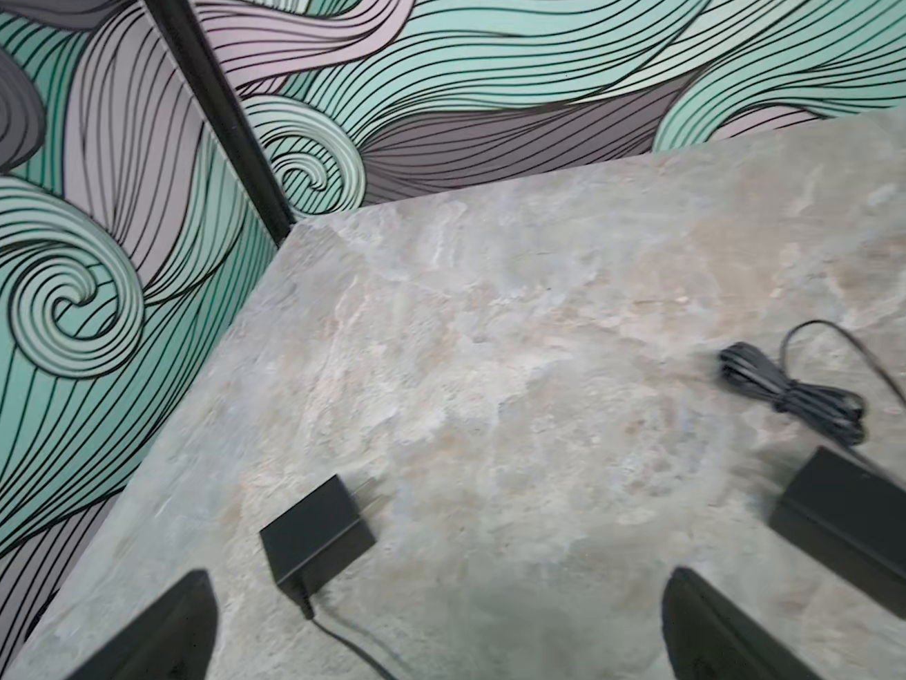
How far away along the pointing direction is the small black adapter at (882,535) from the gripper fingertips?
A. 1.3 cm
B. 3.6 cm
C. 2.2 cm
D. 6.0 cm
D

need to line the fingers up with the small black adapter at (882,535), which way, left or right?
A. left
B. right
B

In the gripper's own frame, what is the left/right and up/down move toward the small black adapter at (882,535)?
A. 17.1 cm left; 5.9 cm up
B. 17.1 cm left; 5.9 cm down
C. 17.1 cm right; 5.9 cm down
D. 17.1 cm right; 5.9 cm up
C

